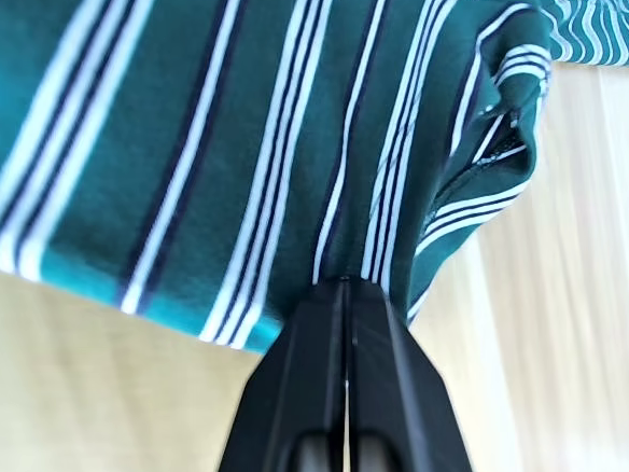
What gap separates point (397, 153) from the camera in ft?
0.363

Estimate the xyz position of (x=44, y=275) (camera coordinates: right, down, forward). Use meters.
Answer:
(-0.066, 0.010, 0.080)

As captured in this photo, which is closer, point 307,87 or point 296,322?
point 296,322

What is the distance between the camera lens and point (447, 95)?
12.0 centimetres

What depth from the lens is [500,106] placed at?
0.131 meters

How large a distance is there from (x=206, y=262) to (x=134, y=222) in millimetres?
20

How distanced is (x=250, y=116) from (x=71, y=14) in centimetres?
5.1

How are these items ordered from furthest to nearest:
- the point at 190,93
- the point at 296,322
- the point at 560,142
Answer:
1. the point at 560,142
2. the point at 190,93
3. the point at 296,322

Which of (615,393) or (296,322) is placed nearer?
(296,322)

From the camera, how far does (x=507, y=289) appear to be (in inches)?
5.80

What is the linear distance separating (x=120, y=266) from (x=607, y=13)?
0.296m

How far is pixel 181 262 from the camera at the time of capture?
0.081 meters

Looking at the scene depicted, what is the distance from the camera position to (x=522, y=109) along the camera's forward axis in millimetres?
135

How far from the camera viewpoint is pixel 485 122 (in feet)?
0.416

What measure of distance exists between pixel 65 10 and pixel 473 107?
128 mm

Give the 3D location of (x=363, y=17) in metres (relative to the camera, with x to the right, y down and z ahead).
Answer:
(0.015, -0.068, 0.108)

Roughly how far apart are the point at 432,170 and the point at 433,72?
36mm

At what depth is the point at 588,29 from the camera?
194 mm

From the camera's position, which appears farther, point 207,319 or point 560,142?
point 560,142

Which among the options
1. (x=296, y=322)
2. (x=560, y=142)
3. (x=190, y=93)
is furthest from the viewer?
(x=560, y=142)

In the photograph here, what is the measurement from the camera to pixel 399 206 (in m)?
0.109

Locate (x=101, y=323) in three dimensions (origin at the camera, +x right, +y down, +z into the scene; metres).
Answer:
(-0.054, 0.022, 0.081)

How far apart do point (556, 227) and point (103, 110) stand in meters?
0.205
